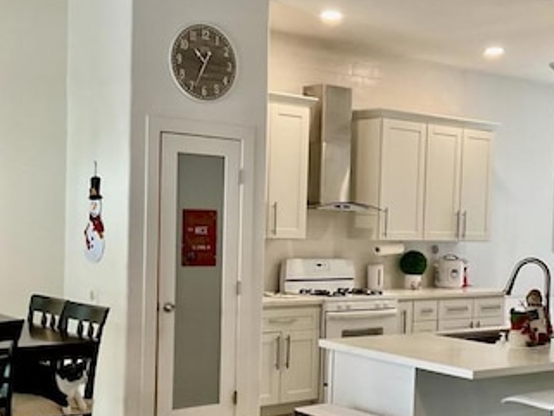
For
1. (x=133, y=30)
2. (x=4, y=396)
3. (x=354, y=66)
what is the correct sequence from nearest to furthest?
1. (x=4, y=396)
2. (x=133, y=30)
3. (x=354, y=66)

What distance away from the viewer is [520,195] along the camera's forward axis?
869cm

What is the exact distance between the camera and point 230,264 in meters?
5.83

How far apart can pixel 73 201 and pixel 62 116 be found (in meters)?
0.56

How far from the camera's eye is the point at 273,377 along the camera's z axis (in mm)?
6378

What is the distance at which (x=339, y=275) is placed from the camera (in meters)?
7.17

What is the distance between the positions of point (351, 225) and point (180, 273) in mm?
2215

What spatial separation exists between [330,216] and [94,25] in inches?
98.1

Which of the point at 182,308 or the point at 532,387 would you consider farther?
the point at 182,308

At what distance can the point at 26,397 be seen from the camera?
13.7ft

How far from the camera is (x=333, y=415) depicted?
3.82 meters

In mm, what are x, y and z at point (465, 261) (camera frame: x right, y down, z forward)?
(1700, 481, 8004)

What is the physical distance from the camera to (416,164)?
24.3 ft

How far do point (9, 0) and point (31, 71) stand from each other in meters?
0.44

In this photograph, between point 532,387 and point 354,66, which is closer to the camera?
point 532,387

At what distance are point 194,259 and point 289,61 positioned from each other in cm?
217

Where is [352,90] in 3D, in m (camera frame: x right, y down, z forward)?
(0.63, -0.97, 7.49)

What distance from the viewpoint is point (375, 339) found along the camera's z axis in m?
4.31

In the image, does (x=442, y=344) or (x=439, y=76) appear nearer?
(x=442, y=344)

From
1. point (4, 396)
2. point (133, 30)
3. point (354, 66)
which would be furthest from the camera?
point (354, 66)

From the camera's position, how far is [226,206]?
5.80 meters

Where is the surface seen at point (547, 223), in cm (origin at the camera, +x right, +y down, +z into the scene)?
(274, 15, 890)

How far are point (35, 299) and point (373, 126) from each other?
10.5 ft
